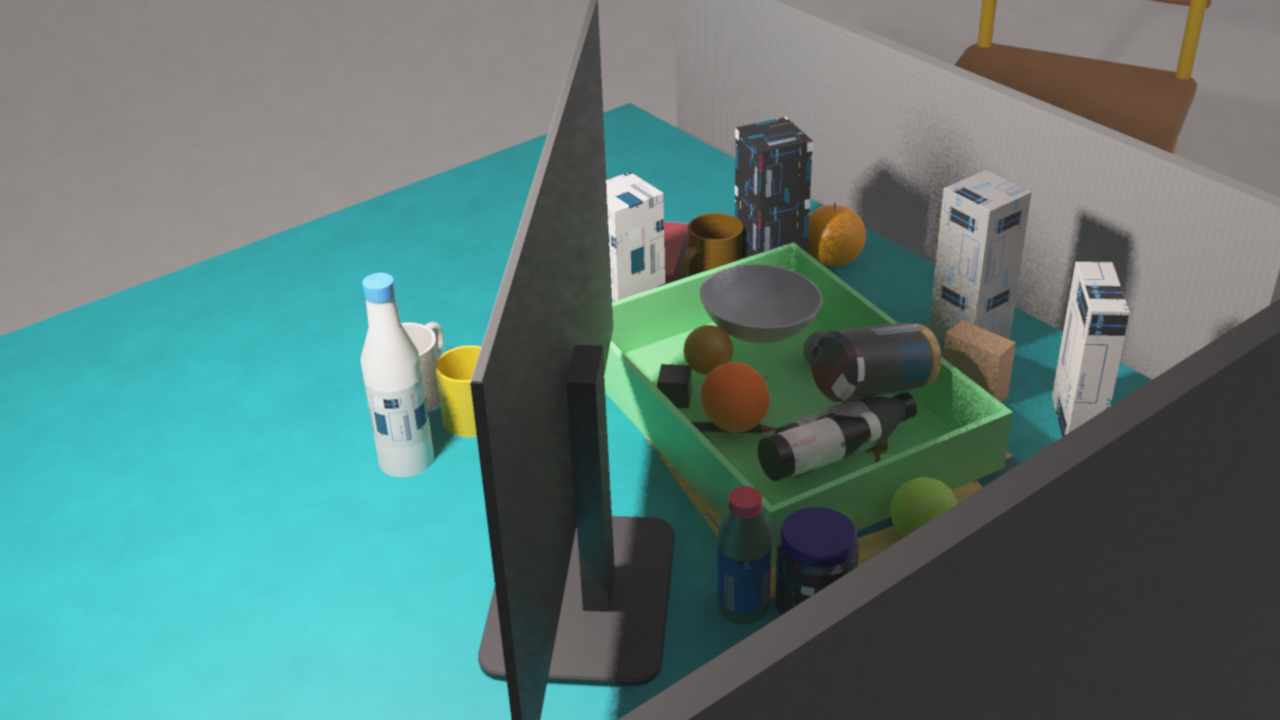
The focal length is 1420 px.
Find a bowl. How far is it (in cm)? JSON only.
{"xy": [760, 302], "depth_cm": 168.5}
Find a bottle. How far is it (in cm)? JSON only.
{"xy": [816, 444], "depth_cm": 142.2}
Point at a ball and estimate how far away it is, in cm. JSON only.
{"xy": [707, 348], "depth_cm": 157.8}
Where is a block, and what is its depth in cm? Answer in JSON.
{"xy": [676, 384], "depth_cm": 159.3}
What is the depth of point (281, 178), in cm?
342.7
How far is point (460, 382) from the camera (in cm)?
154.2
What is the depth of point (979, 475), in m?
1.502
